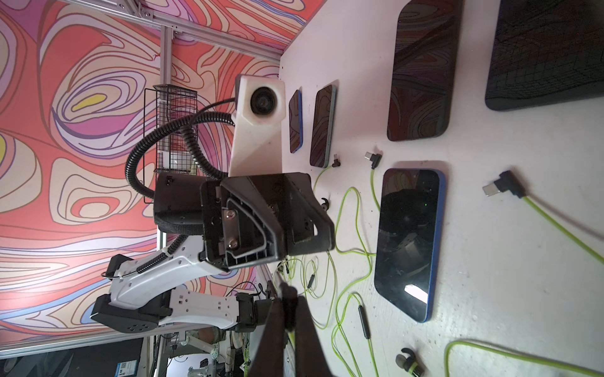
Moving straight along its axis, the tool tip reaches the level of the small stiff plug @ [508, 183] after 0.085 metres.
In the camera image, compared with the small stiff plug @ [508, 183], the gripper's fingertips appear lower.
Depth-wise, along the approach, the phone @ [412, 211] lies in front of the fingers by 0.139 metres.
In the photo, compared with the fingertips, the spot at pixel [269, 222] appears higher.
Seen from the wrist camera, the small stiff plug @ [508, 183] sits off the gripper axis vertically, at 0.018 metres up.
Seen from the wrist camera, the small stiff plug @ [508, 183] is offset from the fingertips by 0.166 metres to the right.
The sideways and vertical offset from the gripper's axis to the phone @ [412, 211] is 0.133 metres to the right and 0.039 metres down.
